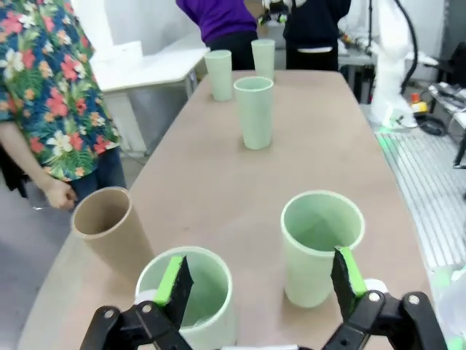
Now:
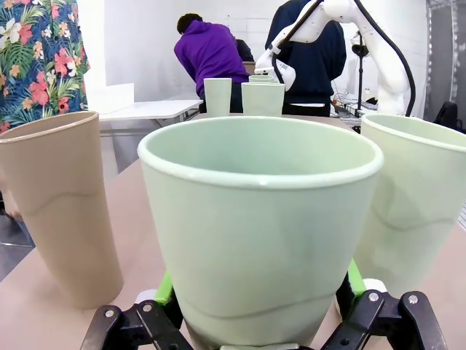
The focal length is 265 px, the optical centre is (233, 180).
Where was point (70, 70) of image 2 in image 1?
[79, 72]
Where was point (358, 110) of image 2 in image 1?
[369, 47]
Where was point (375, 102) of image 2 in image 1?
hidden
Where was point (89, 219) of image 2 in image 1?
[138, 257]
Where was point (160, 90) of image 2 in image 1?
[168, 32]
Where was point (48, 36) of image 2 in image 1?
[50, 50]
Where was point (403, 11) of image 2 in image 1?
out of view
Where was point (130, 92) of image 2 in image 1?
[138, 51]
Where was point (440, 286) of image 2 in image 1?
hidden
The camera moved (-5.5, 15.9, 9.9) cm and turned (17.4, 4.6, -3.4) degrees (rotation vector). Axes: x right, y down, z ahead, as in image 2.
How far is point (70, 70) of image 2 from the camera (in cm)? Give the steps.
Same point in image 1: (79, 72)
Lens distortion: too large to triangulate
Depth ≈ 58.9 cm
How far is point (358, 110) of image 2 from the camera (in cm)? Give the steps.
Same point in image 1: (369, 47)
Lens distortion: too large to triangulate
Depth ≈ 205.7 cm
